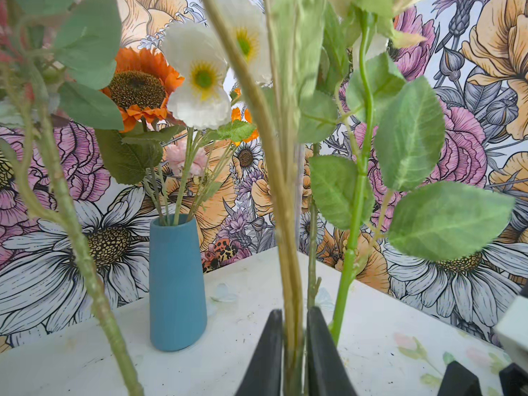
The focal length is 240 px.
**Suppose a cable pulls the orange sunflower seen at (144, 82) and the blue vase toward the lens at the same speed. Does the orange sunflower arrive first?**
Yes.

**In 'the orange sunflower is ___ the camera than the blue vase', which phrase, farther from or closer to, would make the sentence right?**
Closer to.

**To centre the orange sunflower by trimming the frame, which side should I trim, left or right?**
Right.

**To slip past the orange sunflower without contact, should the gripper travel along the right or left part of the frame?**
Right.

